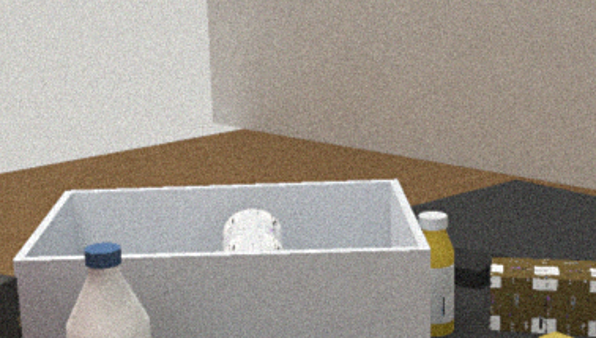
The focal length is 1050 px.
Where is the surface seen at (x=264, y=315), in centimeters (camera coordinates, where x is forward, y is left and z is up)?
(97.0, 3.1, -13.4)

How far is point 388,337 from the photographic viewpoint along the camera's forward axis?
0.98 metres

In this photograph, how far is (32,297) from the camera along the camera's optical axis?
3.156 feet

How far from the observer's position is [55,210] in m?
1.12

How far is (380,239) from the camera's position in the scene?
1.22 meters

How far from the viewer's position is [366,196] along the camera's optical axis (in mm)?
1207

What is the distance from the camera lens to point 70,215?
118.4cm

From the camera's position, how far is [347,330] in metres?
0.97

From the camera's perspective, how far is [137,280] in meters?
0.96

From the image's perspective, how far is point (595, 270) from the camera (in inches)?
47.81
